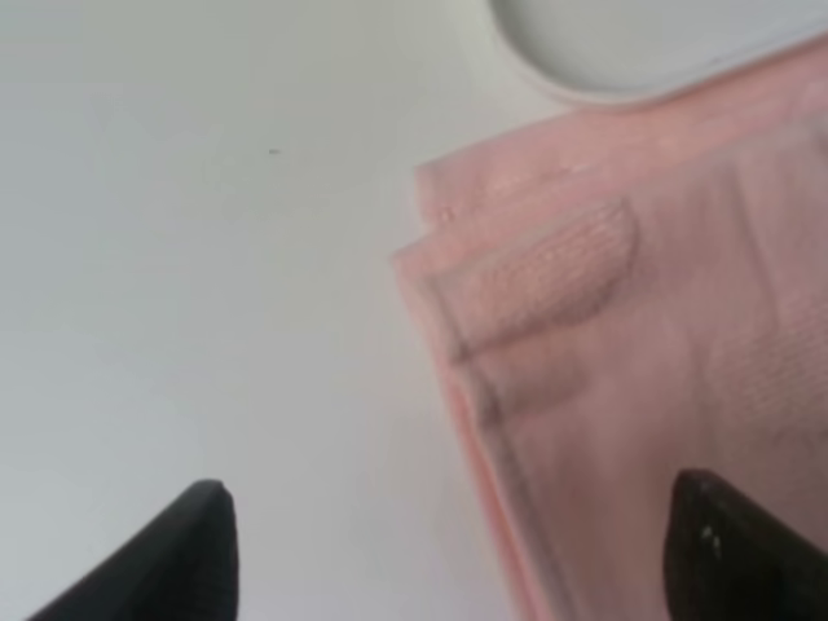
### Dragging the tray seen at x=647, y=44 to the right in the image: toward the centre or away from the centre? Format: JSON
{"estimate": "away from the centre"}

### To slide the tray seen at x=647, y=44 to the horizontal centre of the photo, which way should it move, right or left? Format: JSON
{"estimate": "left"}

